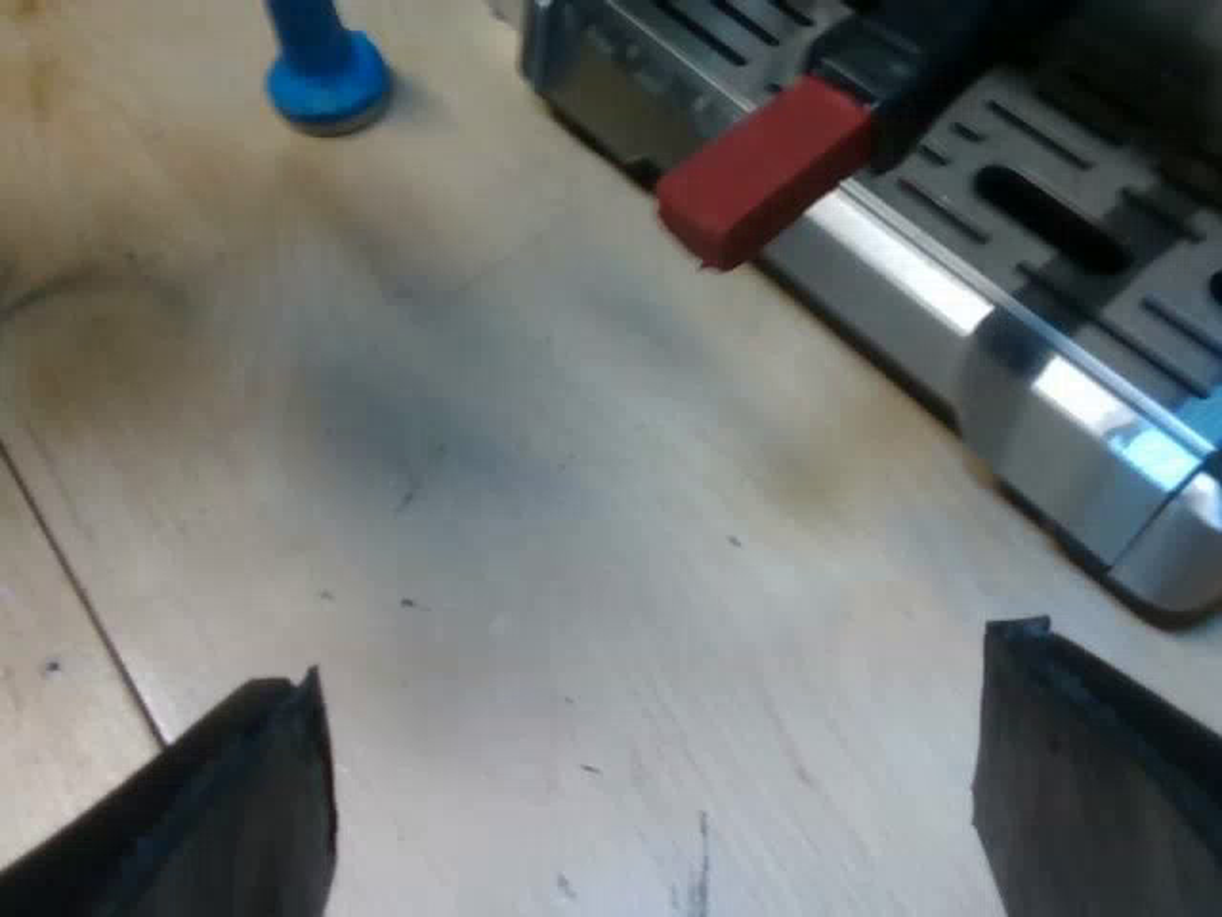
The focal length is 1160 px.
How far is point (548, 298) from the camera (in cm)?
43.0
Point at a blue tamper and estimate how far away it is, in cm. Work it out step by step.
Location: (321, 69)
Endpoints: (268, 68), (390, 68)
Size in pixels = 390 - 268 = 122 px
Real size: about 4.9 cm
Distance = focal length * real size / size in pixels = 1160 * 4.9 / 122 = 46.6 cm
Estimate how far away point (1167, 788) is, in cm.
7.9
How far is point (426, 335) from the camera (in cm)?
42.4
